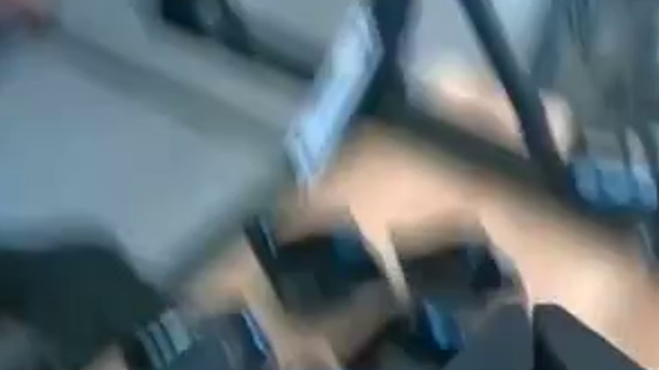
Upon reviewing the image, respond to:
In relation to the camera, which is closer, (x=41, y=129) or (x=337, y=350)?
(x=337, y=350)

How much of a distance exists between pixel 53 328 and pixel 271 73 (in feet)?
1.310

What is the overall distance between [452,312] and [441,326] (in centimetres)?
1.8

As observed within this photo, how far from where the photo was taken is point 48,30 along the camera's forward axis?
7.959ft

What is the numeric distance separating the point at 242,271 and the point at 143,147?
1497mm

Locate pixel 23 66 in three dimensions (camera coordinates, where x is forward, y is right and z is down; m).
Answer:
(2.235, -0.834, -0.325)

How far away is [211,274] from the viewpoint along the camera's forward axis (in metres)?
0.560

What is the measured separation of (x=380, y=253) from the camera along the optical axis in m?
0.595

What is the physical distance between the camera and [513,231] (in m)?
0.646

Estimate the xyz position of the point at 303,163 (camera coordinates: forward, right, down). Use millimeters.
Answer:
(670, -20, -18)

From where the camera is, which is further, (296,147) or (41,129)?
(41,129)

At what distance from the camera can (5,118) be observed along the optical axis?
6.635 ft

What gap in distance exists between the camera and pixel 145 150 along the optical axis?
198.8 cm

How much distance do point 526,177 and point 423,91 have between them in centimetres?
16.0

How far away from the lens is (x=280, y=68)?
2.570ft

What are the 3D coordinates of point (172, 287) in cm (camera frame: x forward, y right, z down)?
(54.0, -10.8, 7.3)

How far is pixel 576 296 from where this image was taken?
0.586 meters

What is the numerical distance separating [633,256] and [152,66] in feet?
6.269

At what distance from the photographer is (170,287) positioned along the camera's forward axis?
1.768 feet

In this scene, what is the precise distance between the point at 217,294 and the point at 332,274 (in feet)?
0.272

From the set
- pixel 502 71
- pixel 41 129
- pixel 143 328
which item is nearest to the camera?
pixel 143 328

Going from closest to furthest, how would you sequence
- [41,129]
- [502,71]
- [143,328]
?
1. [143,328]
2. [502,71]
3. [41,129]
